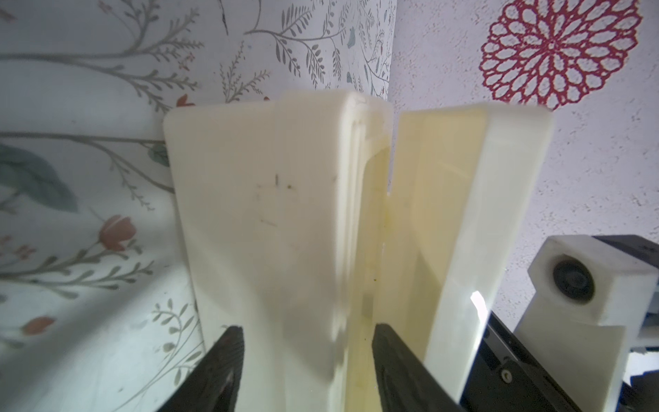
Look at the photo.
The spot at pixel (x=272, y=173) and the spot at pixel (x=40, y=84): distance in centimeters?
=> 6.5 cm
Tell me if the spot at pixel (x=247, y=196) is beyond 18 cm from the camera. Write 1 for yes and 0 for no.
=> 0
In this picture, how far from the camera is the spot at pixel (x=272, y=173) in centimeters?
=> 8.0 cm
depth from camera for the spot at pixel (x=256, y=151)
(in centimeters)
=> 8.0 cm
